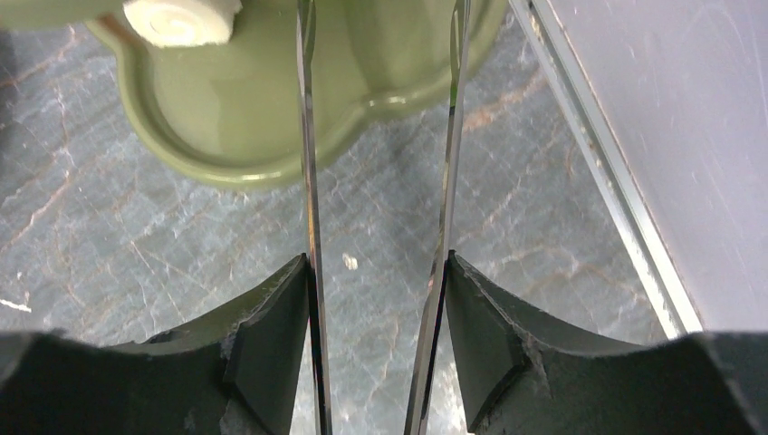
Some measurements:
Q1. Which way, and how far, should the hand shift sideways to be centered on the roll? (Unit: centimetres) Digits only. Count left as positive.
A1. 12.2

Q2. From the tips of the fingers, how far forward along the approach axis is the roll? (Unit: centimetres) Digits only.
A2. 15.7

